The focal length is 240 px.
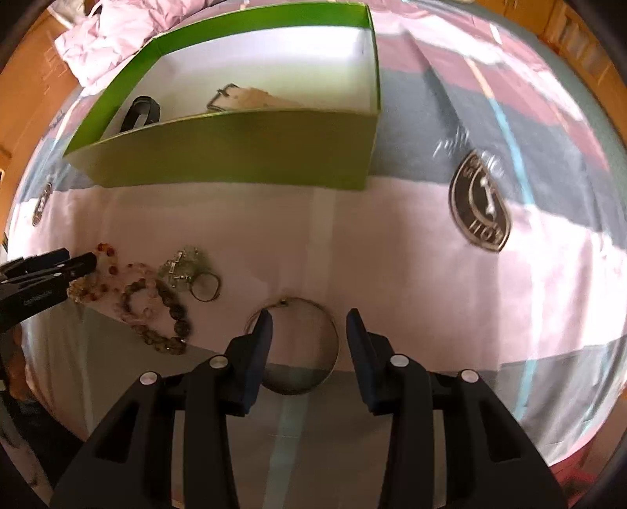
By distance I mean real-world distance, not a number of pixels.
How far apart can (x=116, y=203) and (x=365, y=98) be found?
0.837 ft

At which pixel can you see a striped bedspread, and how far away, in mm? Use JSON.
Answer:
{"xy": [450, 274], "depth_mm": 136}

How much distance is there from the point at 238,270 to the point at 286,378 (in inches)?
2.92

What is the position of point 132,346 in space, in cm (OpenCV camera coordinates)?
(-13.9, 7.2, 14.2)

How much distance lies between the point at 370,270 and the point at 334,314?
3.4 cm

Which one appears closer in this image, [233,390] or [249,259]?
[233,390]

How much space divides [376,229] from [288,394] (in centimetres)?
11.8

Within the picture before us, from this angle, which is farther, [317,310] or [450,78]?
[450,78]

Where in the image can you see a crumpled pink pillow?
[129,35]

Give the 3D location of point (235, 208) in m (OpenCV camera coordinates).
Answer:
(-0.052, -0.033, 0.162)

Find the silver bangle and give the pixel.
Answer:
(299, 345)

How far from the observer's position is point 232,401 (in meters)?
0.062

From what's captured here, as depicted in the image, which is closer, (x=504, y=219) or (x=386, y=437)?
(x=386, y=437)

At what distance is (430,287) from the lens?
137 millimetres

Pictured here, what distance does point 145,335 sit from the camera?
140 mm

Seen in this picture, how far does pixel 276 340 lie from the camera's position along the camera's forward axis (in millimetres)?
138

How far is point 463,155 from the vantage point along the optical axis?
0.474ft

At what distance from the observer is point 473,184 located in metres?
0.137

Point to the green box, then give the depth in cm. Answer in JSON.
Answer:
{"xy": [234, 148], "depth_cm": 12.6}

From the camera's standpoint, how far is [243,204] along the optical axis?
16.2 cm

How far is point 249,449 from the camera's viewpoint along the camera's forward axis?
0.119m
